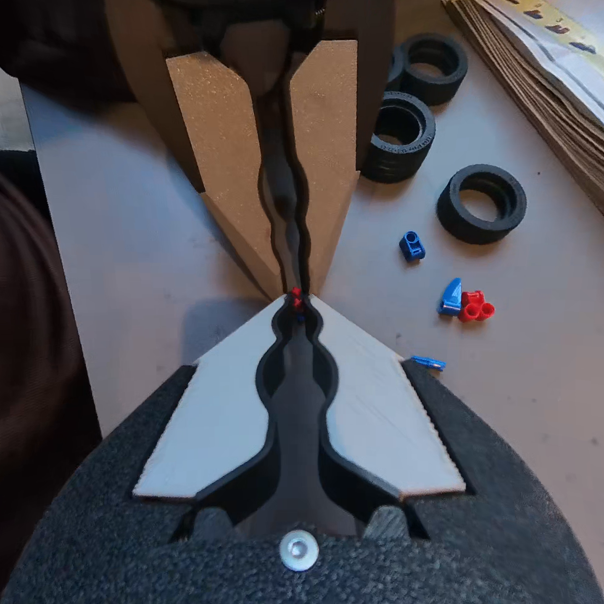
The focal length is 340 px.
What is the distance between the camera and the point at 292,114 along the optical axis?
128 mm

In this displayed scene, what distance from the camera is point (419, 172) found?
0.205 m

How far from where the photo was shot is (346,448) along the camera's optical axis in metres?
0.069

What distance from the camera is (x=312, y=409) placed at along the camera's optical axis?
154 mm

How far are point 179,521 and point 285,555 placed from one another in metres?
0.020

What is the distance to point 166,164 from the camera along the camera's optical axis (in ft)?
0.651

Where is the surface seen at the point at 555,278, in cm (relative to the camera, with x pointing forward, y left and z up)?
(18.5, -13.7, 1.2)

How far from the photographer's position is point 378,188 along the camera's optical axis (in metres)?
0.200

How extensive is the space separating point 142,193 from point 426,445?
0.616ft

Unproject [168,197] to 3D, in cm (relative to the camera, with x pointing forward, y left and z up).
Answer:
(19.1, 7.3, 5.5)

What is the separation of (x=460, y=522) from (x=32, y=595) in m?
0.068

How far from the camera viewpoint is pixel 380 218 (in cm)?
19.3

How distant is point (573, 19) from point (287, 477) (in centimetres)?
31.9

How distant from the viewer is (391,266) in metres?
0.183

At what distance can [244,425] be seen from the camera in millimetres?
75

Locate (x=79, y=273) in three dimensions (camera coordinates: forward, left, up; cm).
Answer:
(17.2, 11.1, 1.3)
